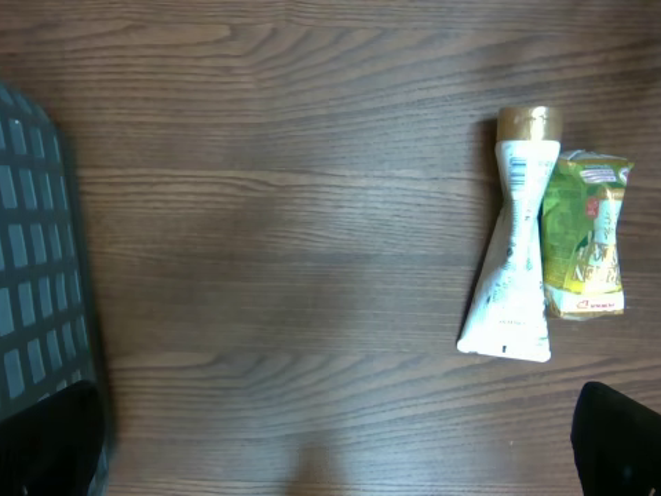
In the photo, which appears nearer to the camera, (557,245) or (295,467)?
(557,245)

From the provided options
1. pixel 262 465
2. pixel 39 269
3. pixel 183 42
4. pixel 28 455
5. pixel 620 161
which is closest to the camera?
pixel 28 455

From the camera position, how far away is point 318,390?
1.330 ft

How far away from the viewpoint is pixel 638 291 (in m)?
0.40

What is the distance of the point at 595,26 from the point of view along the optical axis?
1.254ft

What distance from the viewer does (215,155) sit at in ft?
1.28

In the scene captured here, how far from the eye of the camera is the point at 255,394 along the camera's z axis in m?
0.41

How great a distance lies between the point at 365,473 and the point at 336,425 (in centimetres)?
5.4

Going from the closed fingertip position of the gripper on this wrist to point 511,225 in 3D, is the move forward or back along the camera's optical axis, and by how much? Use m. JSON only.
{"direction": "forward", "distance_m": 0.264}

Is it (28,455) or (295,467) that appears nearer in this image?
(28,455)

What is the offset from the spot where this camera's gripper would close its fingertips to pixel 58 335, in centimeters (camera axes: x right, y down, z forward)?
(-19.2, 2.8, 21.9)

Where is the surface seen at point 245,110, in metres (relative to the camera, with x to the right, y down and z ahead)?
(-0.073, -0.118, 0.387)

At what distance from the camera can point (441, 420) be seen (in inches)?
16.05

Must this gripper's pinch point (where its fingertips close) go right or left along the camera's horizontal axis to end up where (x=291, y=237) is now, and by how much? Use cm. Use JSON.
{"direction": "left", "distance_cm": 3.4}

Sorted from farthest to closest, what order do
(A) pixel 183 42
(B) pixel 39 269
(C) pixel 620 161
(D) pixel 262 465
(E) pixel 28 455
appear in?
(D) pixel 262 465 > (A) pixel 183 42 > (C) pixel 620 161 > (B) pixel 39 269 > (E) pixel 28 455

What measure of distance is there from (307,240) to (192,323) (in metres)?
0.13

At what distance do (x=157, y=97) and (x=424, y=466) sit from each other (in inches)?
16.10

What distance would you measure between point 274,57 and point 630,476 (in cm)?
38.2

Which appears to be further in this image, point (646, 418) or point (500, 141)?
point (500, 141)

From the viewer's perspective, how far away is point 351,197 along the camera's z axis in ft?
1.29

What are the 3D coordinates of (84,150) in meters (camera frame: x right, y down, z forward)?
(-0.215, -0.085, 0.390)

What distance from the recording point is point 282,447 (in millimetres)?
409

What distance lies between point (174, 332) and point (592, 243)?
0.35m

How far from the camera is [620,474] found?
0.259 ft

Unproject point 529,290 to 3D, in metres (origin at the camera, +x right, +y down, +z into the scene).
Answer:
(0.162, 0.034, 0.364)

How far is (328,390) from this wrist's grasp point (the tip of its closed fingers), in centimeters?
32.5

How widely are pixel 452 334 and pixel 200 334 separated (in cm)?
22.7
